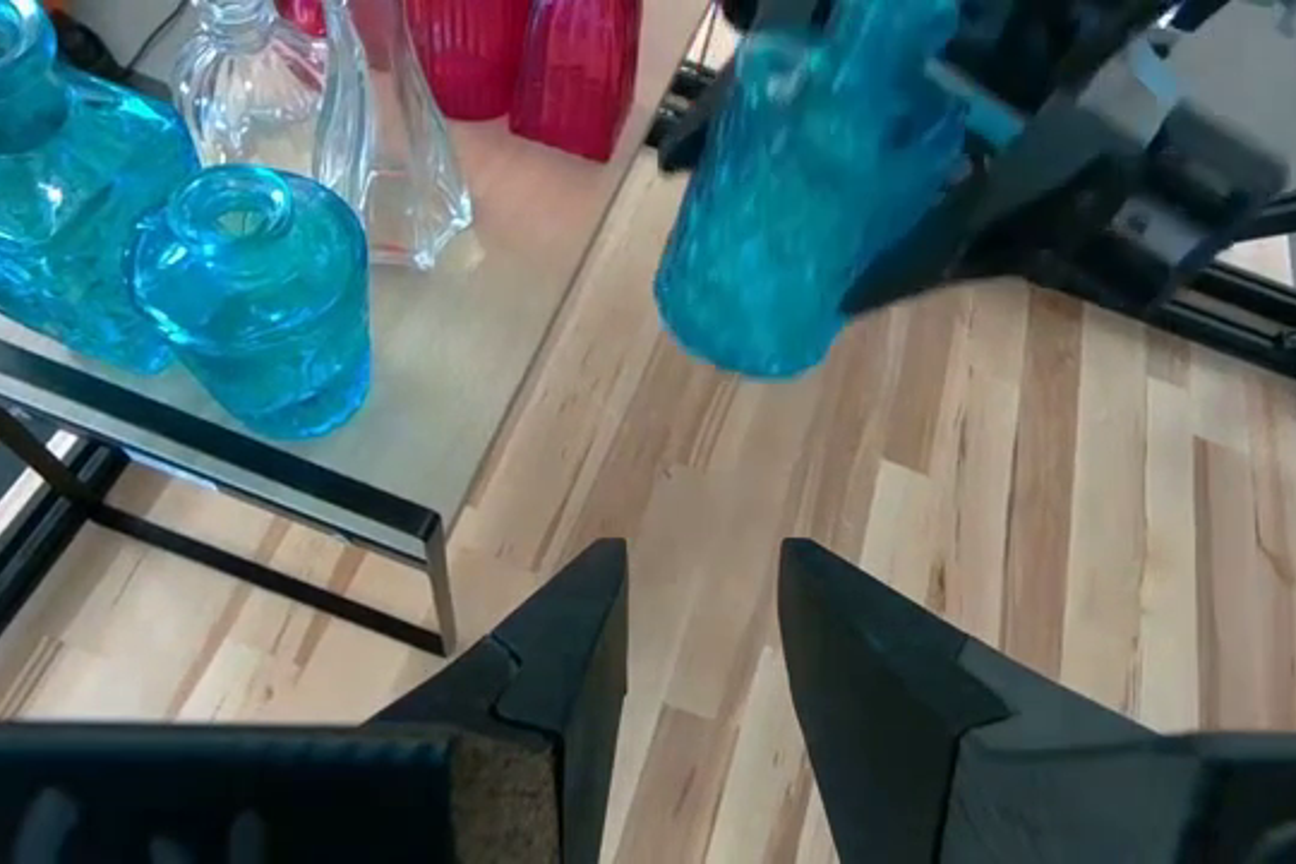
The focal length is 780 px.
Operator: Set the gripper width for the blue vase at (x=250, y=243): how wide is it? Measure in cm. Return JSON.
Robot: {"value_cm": 9}
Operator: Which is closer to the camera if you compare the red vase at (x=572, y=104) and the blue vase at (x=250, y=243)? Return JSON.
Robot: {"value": "blue vase"}
